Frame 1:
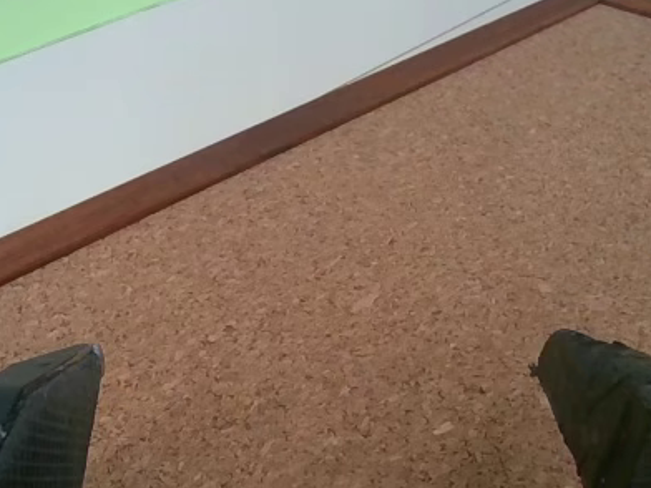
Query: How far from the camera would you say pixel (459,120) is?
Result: 238 mm
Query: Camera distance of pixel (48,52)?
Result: 311 mm
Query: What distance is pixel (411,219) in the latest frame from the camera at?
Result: 194 mm
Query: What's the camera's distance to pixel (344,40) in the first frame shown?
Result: 314 mm
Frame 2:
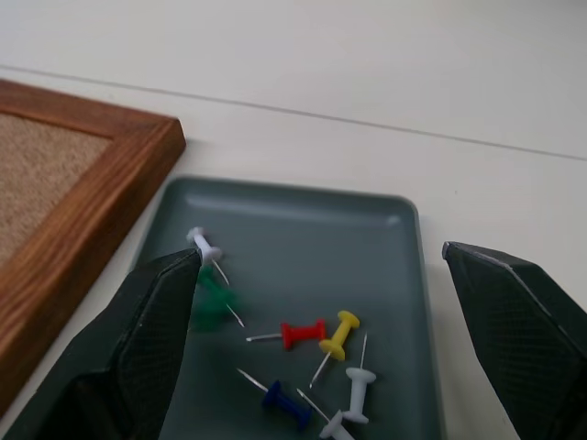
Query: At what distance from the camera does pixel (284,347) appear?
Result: 110 mm
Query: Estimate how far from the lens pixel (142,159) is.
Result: 137 mm
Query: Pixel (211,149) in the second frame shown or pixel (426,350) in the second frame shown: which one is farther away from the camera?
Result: pixel (211,149) in the second frame shown
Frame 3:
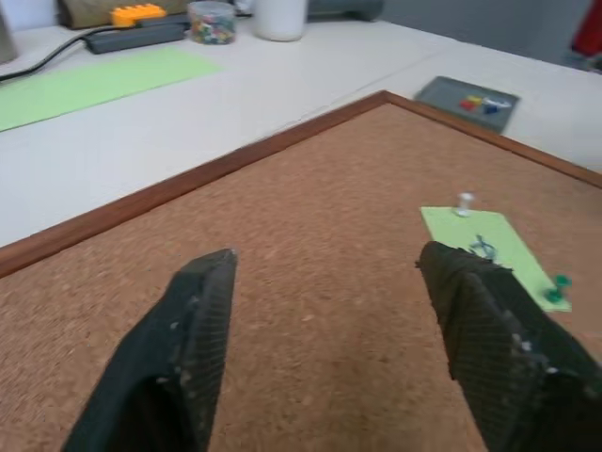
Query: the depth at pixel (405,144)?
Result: 286 mm
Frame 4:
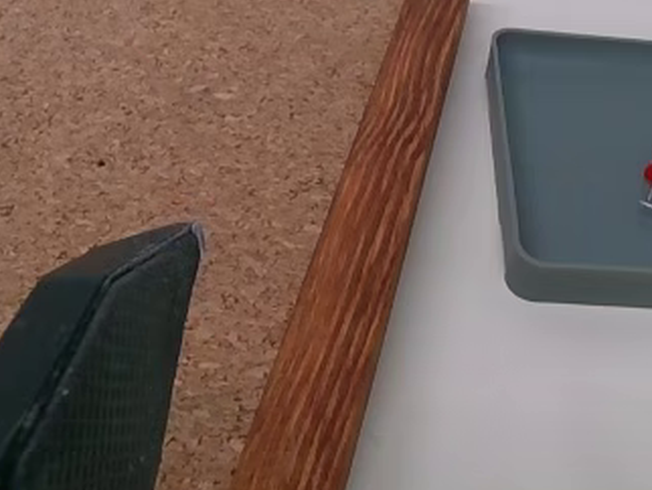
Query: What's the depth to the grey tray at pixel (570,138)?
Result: 209 mm
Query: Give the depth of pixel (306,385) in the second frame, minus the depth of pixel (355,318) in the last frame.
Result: -55 mm
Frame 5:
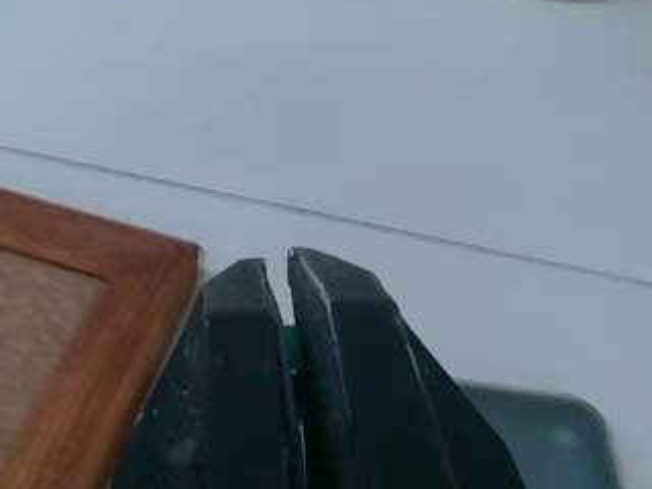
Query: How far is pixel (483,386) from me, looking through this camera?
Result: 195 mm
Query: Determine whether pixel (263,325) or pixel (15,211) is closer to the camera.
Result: pixel (263,325)
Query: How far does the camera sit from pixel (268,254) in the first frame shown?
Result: 182 mm
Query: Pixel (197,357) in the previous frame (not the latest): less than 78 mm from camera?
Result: no
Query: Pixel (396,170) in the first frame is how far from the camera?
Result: 214 mm
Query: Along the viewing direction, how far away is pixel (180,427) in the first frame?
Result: 137 mm
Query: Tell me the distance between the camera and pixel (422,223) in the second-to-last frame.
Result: 191 mm
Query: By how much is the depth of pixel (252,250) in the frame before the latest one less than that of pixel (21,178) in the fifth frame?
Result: 43 mm
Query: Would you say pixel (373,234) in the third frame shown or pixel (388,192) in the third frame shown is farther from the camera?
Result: pixel (388,192) in the third frame shown
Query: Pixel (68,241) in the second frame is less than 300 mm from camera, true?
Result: yes
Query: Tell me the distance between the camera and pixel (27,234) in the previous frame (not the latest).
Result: 174 mm
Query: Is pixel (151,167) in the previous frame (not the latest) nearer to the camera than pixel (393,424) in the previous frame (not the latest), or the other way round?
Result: pixel (393,424) in the previous frame (not the latest)
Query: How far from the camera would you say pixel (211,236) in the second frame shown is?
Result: 131 mm
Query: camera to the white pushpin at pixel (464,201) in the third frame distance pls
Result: 226 mm
